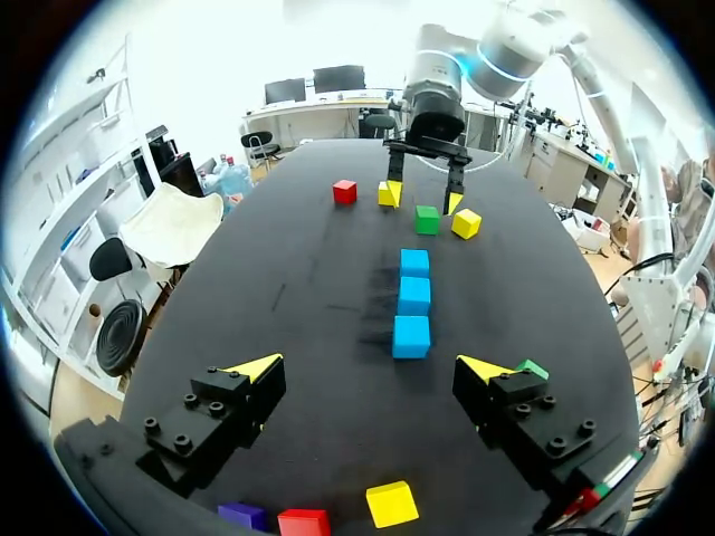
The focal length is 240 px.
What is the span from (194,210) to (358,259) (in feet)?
4.30

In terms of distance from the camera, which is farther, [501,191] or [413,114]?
[501,191]

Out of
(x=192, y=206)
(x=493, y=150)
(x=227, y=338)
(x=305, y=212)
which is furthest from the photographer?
(x=493, y=150)

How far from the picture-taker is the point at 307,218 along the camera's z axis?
0.37 m

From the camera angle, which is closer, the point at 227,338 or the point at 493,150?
the point at 227,338

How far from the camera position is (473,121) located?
7.038ft

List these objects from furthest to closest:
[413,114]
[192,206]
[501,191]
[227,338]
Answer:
1. [192,206]
2. [501,191]
3. [413,114]
4. [227,338]

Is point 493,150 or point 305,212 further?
point 493,150

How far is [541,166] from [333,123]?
250.7 centimetres

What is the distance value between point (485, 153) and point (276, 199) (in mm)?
647

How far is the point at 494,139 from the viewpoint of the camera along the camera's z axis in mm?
2207

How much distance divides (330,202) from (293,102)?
3034 millimetres

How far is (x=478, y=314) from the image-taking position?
0.24 m

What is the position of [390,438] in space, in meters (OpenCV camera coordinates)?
(0.018, 0.139, 0.162)

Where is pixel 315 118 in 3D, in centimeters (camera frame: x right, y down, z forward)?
(-70.8, -206.7, 261.2)

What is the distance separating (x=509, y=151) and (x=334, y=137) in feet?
7.26

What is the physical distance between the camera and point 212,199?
3.533 feet

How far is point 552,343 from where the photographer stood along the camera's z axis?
207mm

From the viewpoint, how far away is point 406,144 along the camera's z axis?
11.99 inches

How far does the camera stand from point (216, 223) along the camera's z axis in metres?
1.07

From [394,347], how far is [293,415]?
11.1cm

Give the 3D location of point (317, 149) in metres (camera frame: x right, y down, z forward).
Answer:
(-0.153, -0.375, 0.631)

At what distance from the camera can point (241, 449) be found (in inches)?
5.71
